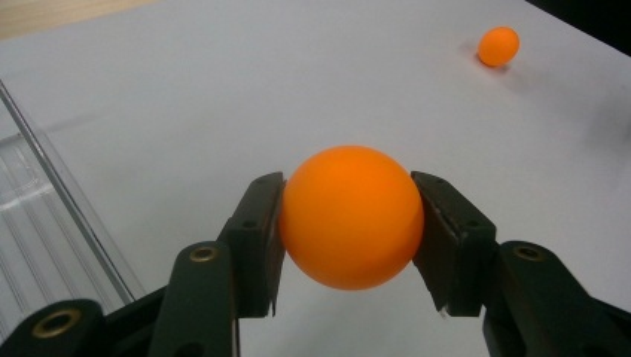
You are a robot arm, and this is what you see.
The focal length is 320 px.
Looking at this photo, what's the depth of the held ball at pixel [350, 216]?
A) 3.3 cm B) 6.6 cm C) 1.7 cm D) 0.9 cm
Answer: B)
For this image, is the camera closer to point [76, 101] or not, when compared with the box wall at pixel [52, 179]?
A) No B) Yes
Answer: A)
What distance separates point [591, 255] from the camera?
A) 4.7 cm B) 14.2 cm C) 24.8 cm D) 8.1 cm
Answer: C)
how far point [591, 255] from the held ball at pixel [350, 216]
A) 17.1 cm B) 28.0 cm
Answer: B)
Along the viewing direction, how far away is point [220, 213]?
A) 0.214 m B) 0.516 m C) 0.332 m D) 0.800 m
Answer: A)
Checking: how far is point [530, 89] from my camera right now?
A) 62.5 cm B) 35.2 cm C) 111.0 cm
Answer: B)
